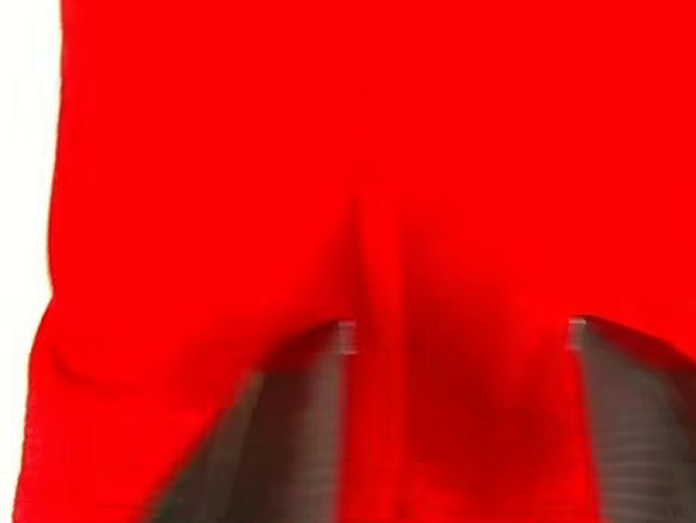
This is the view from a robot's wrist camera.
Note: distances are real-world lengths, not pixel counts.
### How far do you reckon the spot at 188,236 is from the spot at 294,406?
6 centimetres

### How far is the spot at 28,351 from me, looking through this camera?
13 centimetres

### Range to the spot at 605,437?
8 centimetres

### Work out which of the spot at 188,236 and the spot at 294,406 is closer to the camera.
the spot at 294,406

